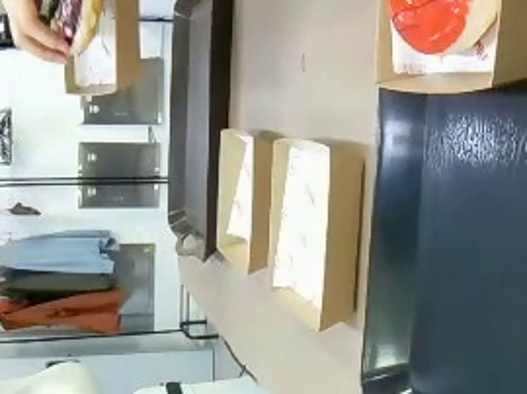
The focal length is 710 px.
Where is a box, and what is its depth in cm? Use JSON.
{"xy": [324, 301], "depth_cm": 55.3}
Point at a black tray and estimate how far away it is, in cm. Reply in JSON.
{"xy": [200, 174], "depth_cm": 95.9}
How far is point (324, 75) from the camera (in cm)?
60.5
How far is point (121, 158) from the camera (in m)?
4.667
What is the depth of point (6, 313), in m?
4.523
